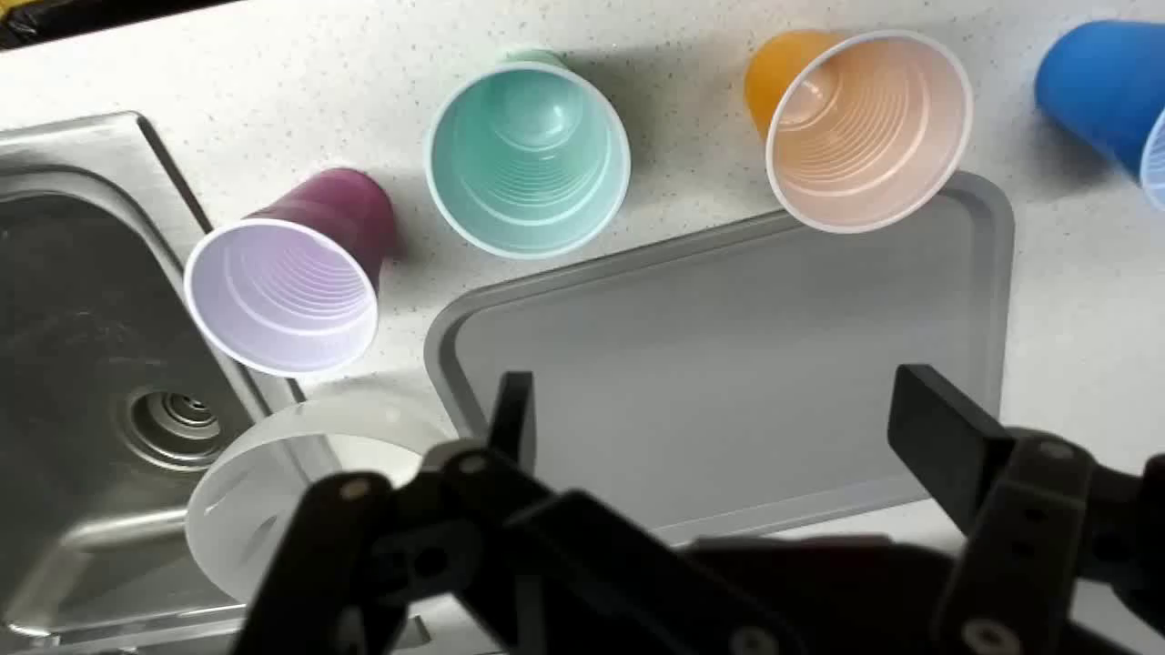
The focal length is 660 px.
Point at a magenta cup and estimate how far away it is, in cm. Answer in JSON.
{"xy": [285, 267], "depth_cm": 39.5}
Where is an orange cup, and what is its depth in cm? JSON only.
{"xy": [859, 101], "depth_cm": 38.1}
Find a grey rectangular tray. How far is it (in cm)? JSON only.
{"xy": [714, 344], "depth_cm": 49.8}
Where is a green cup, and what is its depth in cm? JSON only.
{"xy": [528, 151], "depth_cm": 41.0}
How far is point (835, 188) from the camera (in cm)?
35.2
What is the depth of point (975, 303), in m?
0.49
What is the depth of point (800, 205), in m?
0.33
